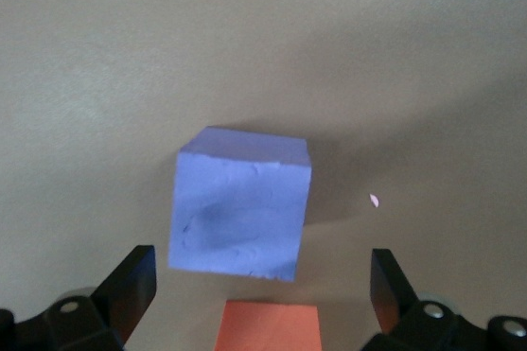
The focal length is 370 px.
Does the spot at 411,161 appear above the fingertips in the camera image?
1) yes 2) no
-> 1
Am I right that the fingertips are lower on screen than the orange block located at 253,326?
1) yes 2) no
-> 2
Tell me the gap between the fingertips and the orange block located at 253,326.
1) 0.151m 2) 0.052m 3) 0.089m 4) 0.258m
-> 3
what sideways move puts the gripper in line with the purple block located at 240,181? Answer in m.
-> 0.010m to the left.
